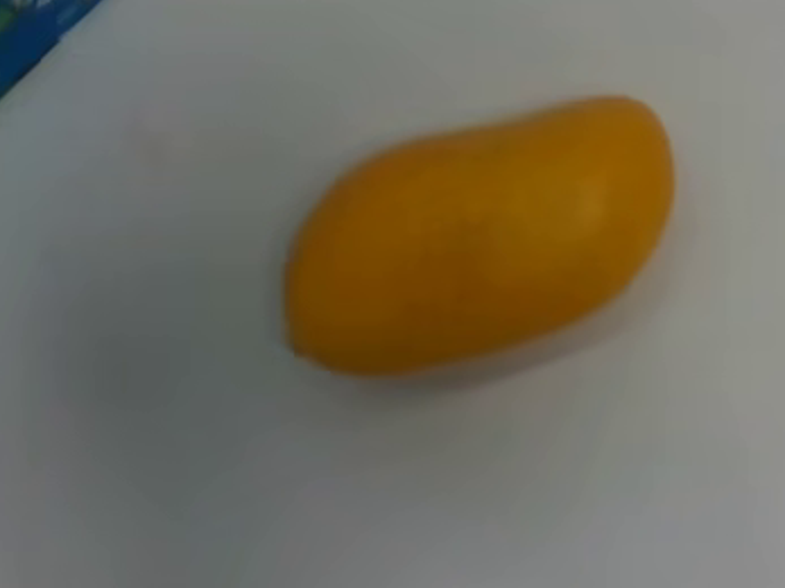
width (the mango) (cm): 6.3
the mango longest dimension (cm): 11.2
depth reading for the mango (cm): 36.1
